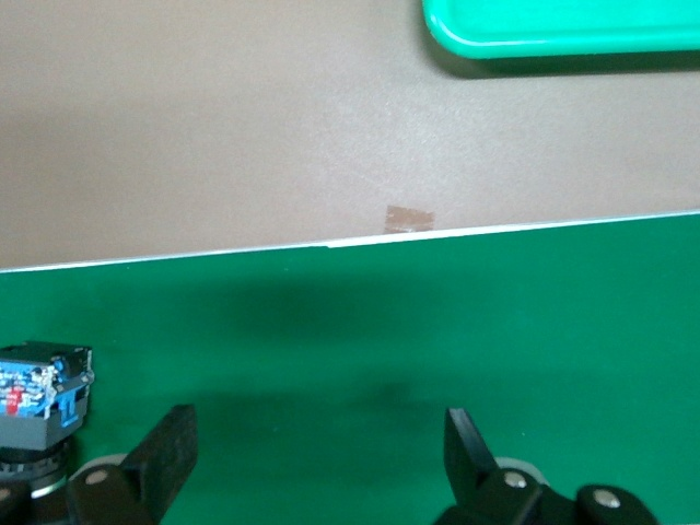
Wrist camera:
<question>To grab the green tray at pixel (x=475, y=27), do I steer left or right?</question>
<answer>Right.</answer>
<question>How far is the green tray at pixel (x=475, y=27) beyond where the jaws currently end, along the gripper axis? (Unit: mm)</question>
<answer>100 mm.</answer>
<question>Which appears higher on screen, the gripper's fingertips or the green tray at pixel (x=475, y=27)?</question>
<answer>The green tray at pixel (x=475, y=27).</answer>
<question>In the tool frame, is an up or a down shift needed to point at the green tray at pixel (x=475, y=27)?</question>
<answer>Up.</answer>
